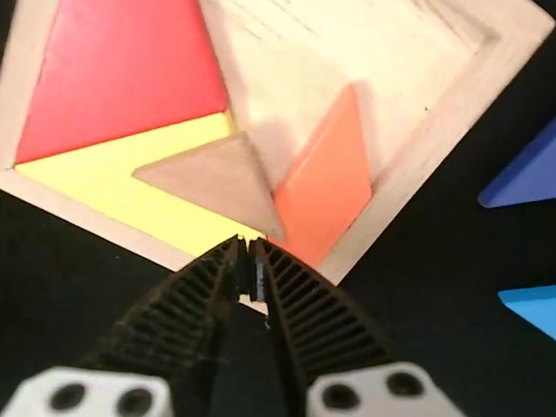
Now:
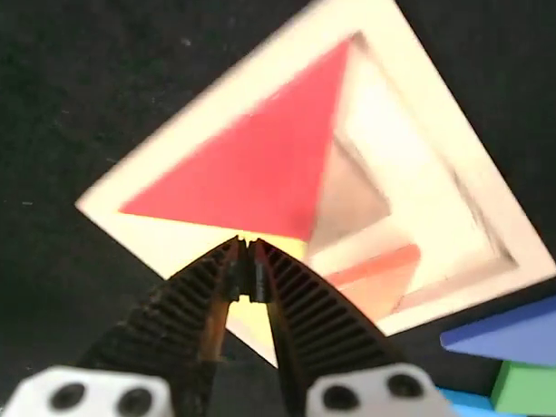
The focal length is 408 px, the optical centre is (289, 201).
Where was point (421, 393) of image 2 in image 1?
on the gripper
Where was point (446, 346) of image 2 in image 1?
[486, 204]
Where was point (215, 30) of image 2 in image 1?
out of view
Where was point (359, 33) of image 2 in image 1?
out of view
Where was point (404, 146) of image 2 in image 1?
out of view
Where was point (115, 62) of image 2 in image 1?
out of view
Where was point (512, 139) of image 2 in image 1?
out of view
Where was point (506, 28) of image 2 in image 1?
out of view
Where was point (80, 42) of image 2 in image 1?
out of view
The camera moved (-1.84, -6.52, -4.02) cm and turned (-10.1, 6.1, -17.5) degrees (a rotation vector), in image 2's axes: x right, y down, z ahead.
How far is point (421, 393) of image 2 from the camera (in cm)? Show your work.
Same point in image 1: it moves with the camera, so can't triangulate
Depth: about 7.5 cm
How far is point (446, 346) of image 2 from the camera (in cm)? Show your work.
Same point in image 1: (486, 204)
Lens distortion: small
Without the rotation = (486, 204) rotated by (10.1, -6.1, 17.5) degrees = (437, 185)
Disparity in y = 185 - 346 = -161 px
Pixels from centre = 185 - 201 = -16 px
Depth = (focal length * move down - pixels from centre * move ahead) / disparity = (408 * (-6.52) - (-16) * (-4.02)) / (-161) = (-2660.16 - 64.32) / (-161) = -2724.48 / (-161) = 16.9 cm
